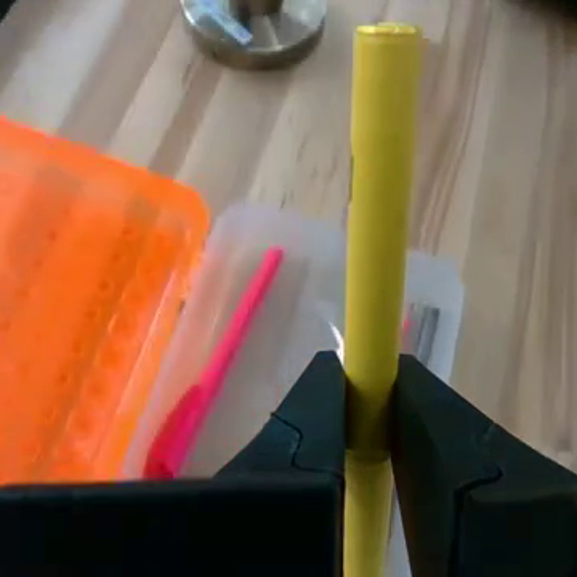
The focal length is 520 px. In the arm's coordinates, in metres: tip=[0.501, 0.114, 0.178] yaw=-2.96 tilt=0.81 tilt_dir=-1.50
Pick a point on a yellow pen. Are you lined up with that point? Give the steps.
Yellow pen: pixel (379, 209)
Spot straight below the gripper: (378, 383)
Error right in the picture ≈ -0.007 m
Error up in the picture ≈ 0.015 m
Picture right, in the arm's axes = (cos(yaw), sin(yaw)) = (cos(-2.96), sin(-2.96)) = (-0.984, -0.181)
Picture up, in the arm's axes = (-sin(yaw), cos(yaw)) = (0.181, -0.984)
Move = error right · picture right + error up · picture up = -0.007 · (-0.984, -0.181) + 0.015 · (0.181, -0.984) = (0.010, -0.013) m
Target = tip + move = (0.501, 0.114) + (0.010, -0.013) = (0.511, 0.101) m
Length of the move = √(0.010² + (-0.013)²) = 0.016 m
Lined up (within 0.02 m)? 0.016 < 0.02, so yes
